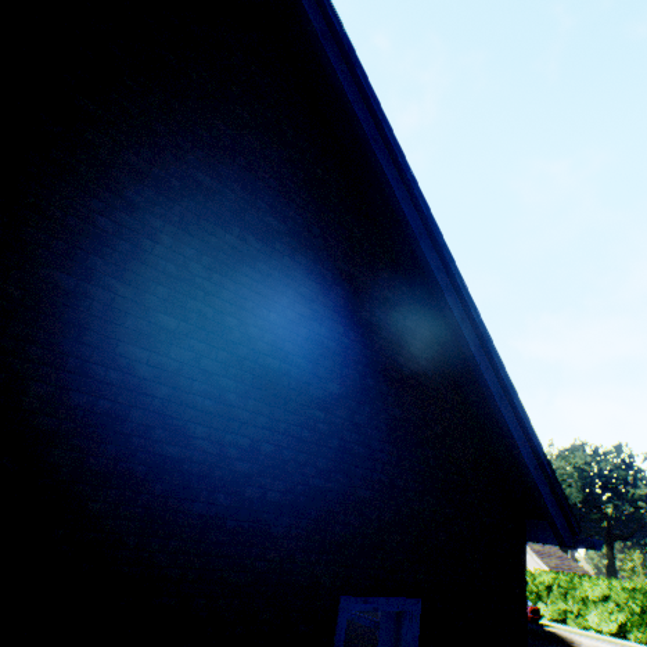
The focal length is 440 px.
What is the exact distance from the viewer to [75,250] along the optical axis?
2.96 m

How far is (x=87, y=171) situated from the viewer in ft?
10.2

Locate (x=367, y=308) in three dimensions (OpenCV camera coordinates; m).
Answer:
(0.47, -0.15, 4.57)

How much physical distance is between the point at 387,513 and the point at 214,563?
1.72m

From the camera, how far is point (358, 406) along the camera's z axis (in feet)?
13.7

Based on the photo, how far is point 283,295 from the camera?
3918 millimetres

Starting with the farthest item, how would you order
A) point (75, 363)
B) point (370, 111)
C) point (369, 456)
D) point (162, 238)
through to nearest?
point (370, 111)
point (369, 456)
point (162, 238)
point (75, 363)

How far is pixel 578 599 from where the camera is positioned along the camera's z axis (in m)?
31.8

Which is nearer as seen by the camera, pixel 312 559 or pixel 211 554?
pixel 211 554

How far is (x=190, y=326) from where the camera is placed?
3.32 meters

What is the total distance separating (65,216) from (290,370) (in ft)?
6.26

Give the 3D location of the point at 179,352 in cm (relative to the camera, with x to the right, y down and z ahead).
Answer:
(-100, 21, 323)

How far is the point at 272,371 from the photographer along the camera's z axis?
368cm

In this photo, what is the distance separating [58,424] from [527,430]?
4.56 meters

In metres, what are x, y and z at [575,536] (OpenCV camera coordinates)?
(3.14, 2.66, 5.23)

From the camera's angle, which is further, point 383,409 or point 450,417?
point 450,417

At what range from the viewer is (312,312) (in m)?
4.08

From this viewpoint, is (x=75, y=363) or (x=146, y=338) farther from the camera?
(x=146, y=338)

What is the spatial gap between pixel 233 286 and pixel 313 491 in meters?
1.80

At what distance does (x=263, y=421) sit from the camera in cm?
353

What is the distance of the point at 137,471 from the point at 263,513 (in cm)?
98

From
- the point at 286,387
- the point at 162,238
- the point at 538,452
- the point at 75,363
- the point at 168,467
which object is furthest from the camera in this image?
the point at 538,452

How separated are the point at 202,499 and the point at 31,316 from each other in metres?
1.56
